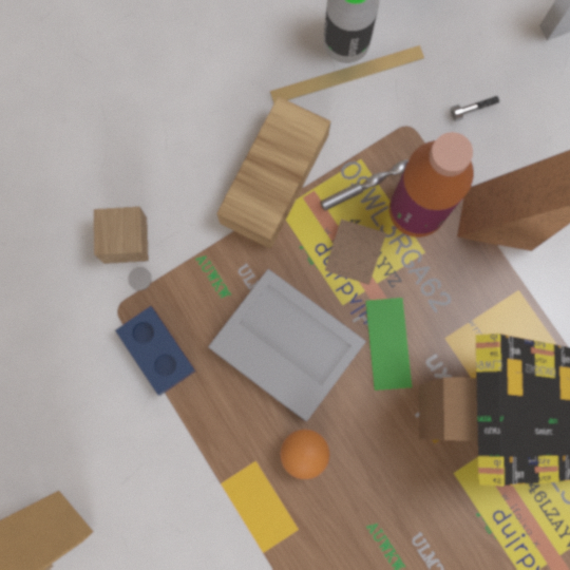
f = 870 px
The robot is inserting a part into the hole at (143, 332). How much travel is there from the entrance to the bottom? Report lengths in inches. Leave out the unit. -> 0.3
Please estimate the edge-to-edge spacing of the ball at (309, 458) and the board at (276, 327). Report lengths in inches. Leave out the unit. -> 0.3
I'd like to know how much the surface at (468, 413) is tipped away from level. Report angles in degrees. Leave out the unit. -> 0
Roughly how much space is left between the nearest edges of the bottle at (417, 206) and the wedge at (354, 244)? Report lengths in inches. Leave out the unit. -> 0.6
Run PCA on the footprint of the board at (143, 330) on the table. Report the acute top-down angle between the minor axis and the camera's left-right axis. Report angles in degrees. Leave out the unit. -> 35
